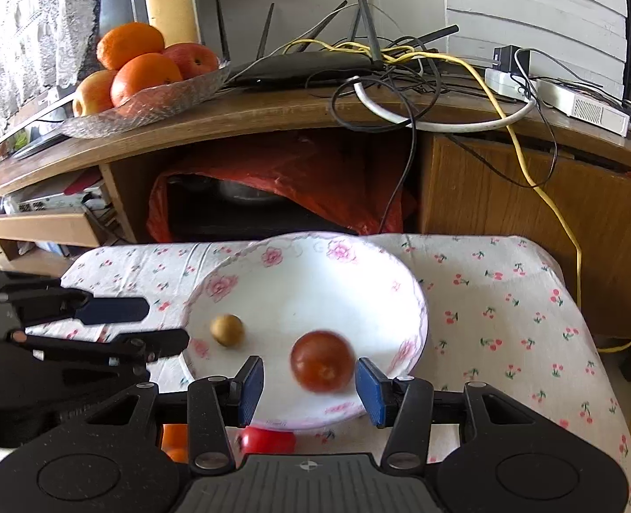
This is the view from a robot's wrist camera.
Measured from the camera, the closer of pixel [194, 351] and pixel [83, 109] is pixel [194, 351].
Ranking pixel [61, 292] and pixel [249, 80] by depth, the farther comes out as pixel [249, 80].
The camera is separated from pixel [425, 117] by 26.1 cm.
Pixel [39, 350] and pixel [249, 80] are 39.6 cm apart.
